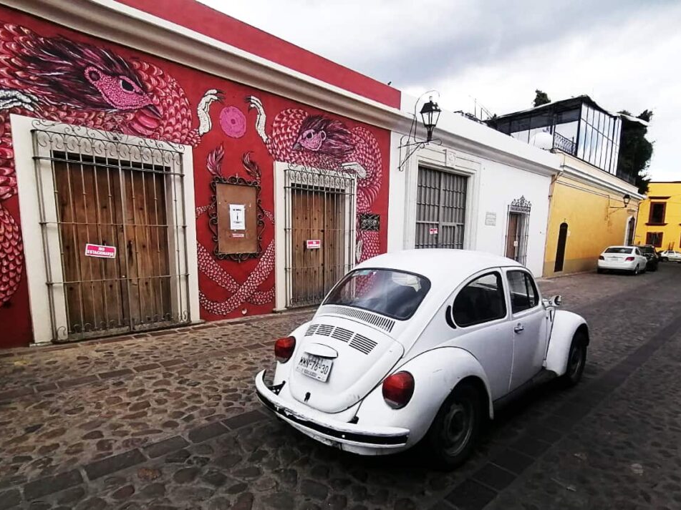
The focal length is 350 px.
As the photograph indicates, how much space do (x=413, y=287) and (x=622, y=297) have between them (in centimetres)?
1101

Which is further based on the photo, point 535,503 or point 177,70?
point 177,70

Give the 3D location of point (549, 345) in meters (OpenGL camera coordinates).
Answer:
(2.27, -0.98, -3.84)

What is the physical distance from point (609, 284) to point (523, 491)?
14511 millimetres

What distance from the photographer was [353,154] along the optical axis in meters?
7.92

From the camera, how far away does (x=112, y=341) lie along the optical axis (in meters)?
4.92

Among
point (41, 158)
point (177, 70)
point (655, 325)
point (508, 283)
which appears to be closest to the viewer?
point (508, 283)

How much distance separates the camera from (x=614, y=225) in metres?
21.6

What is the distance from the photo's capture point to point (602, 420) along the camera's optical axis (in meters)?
3.37

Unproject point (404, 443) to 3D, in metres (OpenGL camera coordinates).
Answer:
(0.40, -1.18, -2.17)

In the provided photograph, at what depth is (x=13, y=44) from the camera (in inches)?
161

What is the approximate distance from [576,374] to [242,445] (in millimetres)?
3849

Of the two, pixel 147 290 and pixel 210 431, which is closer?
pixel 210 431

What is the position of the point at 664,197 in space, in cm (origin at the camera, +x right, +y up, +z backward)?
(3368, 605, -3714)

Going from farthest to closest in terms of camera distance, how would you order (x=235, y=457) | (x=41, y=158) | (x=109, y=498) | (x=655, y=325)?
(x=655, y=325), (x=41, y=158), (x=235, y=457), (x=109, y=498)

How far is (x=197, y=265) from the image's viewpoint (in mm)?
5839

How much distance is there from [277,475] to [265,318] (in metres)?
4.28

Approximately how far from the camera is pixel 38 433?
2750 millimetres

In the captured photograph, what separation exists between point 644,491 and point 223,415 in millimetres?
3245

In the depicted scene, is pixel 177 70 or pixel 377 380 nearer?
pixel 377 380

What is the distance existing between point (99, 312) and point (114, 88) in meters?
3.30

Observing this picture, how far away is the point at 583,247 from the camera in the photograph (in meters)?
18.1

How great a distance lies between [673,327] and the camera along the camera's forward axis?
7.13 m
